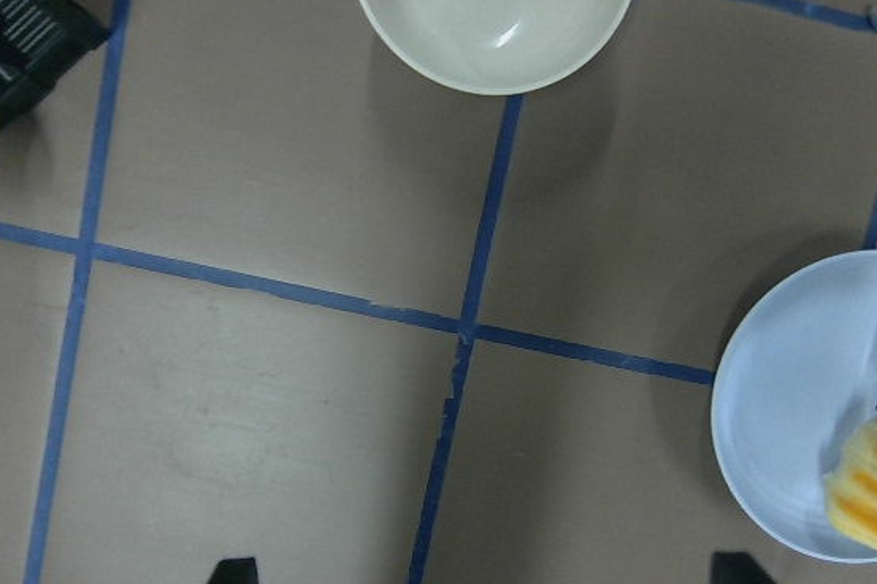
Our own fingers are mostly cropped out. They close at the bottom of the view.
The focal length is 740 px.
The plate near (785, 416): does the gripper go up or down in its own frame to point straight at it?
Shift down.
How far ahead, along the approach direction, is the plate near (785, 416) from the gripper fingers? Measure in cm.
About 31.8 cm, forward only.
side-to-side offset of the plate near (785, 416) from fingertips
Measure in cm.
It comes to 22.2 cm to the right.
